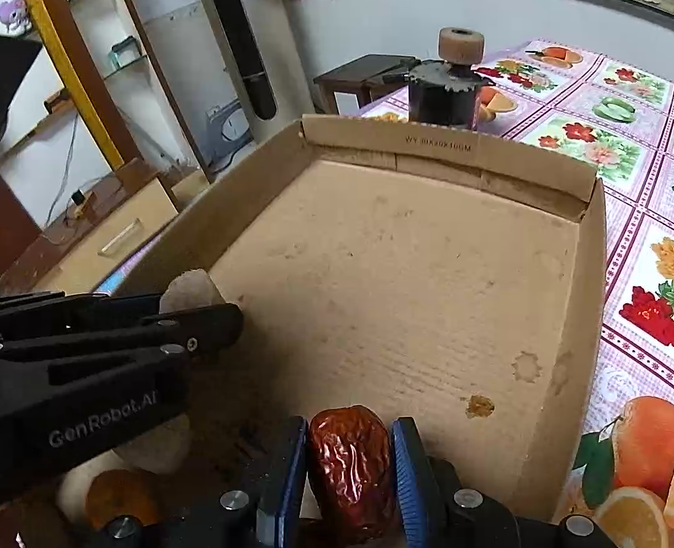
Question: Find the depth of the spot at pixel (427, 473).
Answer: 7.9cm

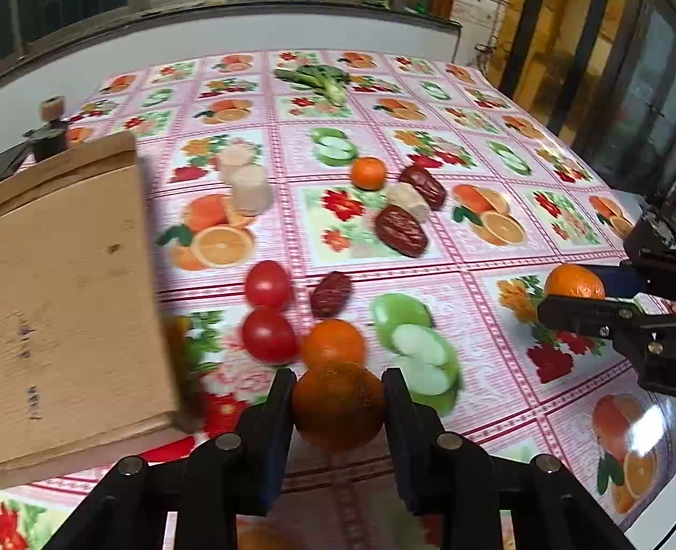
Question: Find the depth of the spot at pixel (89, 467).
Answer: 11.5cm

